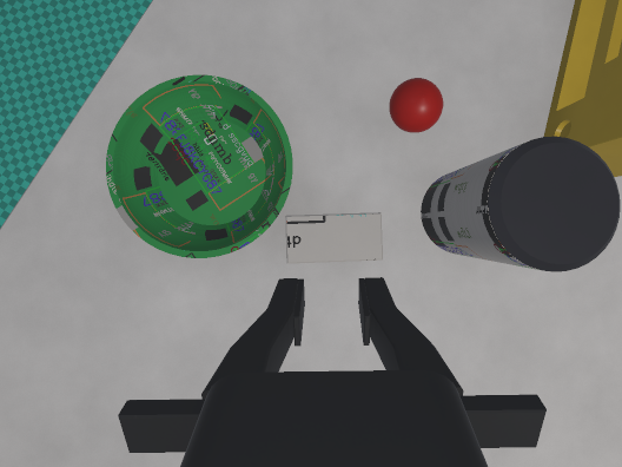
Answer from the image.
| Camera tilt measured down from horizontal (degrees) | 89 |
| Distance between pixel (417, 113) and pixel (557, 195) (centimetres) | 11.6 |
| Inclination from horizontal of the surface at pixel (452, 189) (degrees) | 90 |
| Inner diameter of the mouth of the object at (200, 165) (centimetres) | 12.0 |
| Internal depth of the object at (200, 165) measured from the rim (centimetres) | 2.9 |
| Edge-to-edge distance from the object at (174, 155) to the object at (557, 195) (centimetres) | 10.2 |
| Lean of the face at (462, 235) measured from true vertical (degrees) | 0 |
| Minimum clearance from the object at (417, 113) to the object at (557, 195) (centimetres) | 3.7 |
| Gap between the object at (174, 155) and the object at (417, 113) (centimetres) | 8.0 |
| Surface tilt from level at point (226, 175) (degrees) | 0 |
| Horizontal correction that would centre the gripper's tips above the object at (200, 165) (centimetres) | 11.4 |
